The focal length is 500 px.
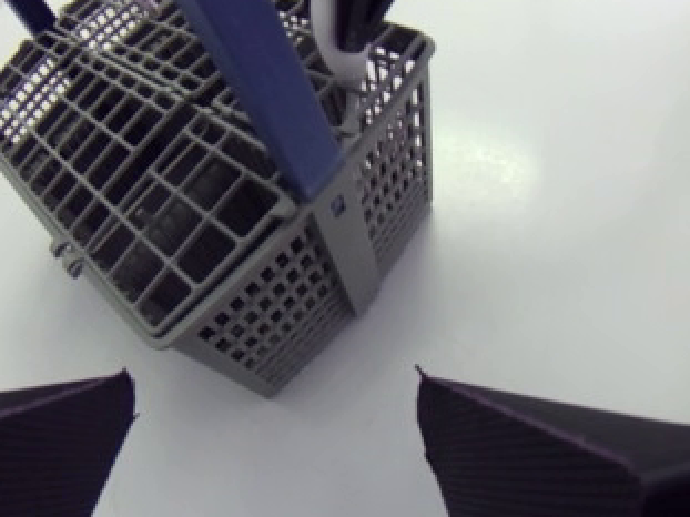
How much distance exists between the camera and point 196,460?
243mm

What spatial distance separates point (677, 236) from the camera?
0.249 m

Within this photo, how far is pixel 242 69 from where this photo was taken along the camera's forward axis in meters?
0.110

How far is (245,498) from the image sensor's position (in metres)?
0.231

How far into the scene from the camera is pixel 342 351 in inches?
10.10

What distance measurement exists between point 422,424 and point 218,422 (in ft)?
0.574

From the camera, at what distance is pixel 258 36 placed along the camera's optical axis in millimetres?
108

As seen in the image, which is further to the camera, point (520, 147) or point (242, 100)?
point (520, 147)

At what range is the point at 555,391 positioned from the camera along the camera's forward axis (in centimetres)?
23.0

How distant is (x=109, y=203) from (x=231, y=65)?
0.289 ft

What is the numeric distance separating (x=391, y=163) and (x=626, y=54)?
9.72 inches

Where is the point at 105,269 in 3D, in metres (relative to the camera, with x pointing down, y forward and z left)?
(0.004, 0.159, 0.082)

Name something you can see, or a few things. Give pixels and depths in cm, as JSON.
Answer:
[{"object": "white handle", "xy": [327, 14], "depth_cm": 13.7}]

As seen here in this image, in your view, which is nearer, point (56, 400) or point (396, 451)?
point (56, 400)

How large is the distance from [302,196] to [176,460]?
174 millimetres

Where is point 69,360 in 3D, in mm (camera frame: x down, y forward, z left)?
(65, 279, 172)

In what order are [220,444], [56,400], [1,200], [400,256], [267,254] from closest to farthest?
[56,400]
[267,254]
[220,444]
[400,256]
[1,200]

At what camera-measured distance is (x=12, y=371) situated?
283mm
